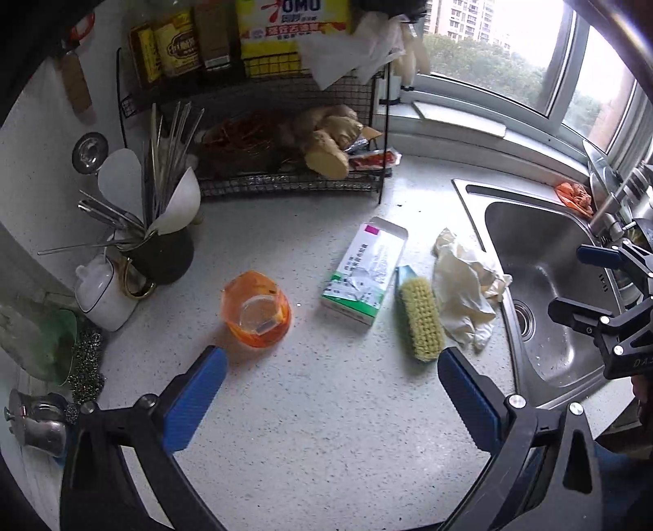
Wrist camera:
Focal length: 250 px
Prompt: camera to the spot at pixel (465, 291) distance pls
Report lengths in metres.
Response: 0.221 m

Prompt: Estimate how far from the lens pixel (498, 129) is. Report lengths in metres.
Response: 0.339 m

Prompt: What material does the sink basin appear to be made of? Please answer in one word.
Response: Metal

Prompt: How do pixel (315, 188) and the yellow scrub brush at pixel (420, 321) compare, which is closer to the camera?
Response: the yellow scrub brush at pixel (420, 321)

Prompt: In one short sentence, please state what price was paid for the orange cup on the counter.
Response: The price of the orange cup cannot be determined from the photo.

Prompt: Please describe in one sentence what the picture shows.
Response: The picture shows a speckled white kitchen counter holding an orange cup, a small carton, a yellow-bristled brush and a crumpled pale item, with a sink to the right, a wire rack and utensils behind, and black gripper arms in the foreground.

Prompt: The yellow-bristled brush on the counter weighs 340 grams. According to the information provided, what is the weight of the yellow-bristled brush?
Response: 340 grams

